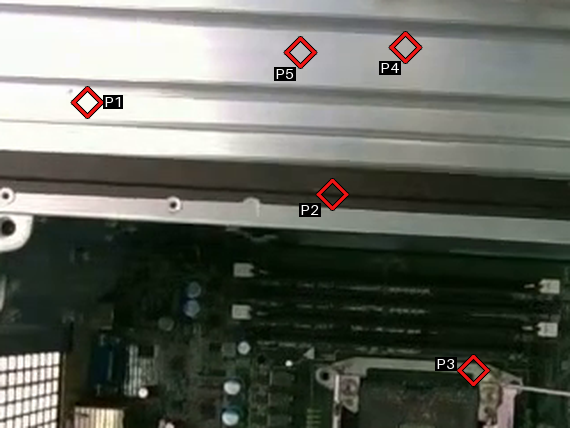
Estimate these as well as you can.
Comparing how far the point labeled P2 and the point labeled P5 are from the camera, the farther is the point labeled P5.
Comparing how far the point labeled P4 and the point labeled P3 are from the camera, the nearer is the point labeled P3.
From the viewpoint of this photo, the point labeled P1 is 41.0 cm away.
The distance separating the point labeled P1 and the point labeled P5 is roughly 11.9 cm.
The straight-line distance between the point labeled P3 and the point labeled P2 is 17.0 cm.
